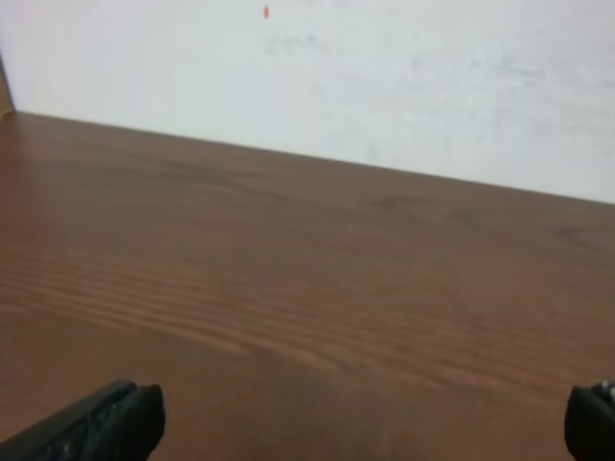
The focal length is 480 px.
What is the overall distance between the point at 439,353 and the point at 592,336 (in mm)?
132

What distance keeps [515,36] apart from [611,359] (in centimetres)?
35.6

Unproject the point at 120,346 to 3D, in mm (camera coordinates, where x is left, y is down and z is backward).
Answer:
(123, 77, -335)

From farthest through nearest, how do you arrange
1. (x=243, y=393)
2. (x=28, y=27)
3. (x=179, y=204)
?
(x=28, y=27) → (x=179, y=204) → (x=243, y=393)

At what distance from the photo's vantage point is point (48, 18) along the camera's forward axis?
632 millimetres

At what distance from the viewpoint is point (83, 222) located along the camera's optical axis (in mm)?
469

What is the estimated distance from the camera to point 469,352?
1.105ft

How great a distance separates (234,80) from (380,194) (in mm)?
232

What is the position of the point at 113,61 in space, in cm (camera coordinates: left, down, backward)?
(24.0, -21.2, -63.7)

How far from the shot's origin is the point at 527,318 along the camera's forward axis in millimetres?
371

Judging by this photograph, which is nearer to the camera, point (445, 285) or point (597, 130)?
point (445, 285)

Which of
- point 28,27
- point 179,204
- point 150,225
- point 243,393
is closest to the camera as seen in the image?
point 243,393

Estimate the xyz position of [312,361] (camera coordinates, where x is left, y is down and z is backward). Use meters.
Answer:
(-0.004, 0.089, -0.327)

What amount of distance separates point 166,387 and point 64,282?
141 mm

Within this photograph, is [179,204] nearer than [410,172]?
Yes

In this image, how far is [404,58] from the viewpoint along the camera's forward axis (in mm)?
545

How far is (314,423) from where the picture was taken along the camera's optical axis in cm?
28.5

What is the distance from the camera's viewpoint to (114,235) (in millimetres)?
451

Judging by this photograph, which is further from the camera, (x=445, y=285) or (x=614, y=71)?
(x=614, y=71)

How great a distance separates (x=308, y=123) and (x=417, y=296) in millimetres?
304

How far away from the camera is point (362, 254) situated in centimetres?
44.2

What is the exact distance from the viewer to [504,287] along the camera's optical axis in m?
0.406

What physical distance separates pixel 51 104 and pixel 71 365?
0.487 m
